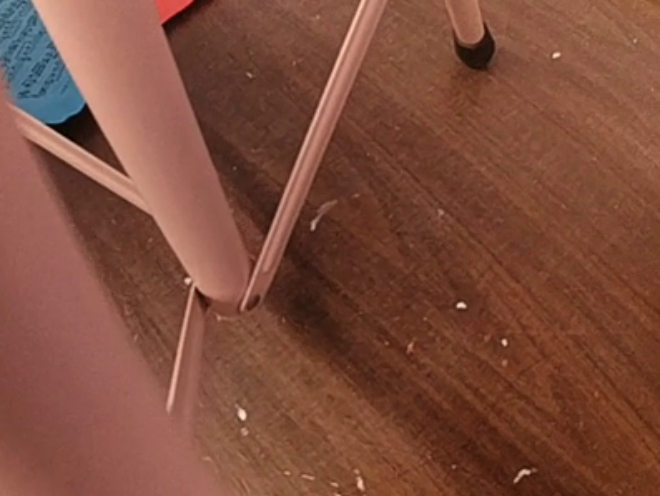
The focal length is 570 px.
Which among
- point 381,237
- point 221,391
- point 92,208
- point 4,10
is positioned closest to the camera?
point 221,391

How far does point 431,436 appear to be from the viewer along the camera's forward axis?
0.608ft

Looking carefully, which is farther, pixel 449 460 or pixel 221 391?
pixel 221 391

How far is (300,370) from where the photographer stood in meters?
0.203

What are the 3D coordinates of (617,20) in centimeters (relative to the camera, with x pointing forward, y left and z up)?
(27.7, -16.4, 13.0)

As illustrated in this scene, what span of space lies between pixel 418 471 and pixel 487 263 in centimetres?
8.4

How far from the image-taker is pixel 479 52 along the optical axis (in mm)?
257

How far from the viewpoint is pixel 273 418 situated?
195 millimetres

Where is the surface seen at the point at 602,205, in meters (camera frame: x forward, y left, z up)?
(0.221, -0.116, 0.018)

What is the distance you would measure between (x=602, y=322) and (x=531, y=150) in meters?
0.084

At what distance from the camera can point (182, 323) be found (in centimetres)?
21.3

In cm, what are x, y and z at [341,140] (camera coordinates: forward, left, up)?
(25.2, -0.5, 4.8)

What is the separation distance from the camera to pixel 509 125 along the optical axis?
247mm

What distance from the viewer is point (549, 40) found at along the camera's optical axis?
0.272m

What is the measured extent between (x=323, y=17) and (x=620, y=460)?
0.859 ft

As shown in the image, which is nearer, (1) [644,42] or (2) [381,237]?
(2) [381,237]

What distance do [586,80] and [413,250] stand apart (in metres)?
0.133

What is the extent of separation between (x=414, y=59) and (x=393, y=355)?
0.154m

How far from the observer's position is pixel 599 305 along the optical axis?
0.200 metres

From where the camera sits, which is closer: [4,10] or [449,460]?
[449,460]

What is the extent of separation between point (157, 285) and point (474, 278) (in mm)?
128

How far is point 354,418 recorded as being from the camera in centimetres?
19.2

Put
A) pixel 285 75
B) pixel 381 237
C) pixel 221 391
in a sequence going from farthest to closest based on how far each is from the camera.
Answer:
1. pixel 285 75
2. pixel 381 237
3. pixel 221 391
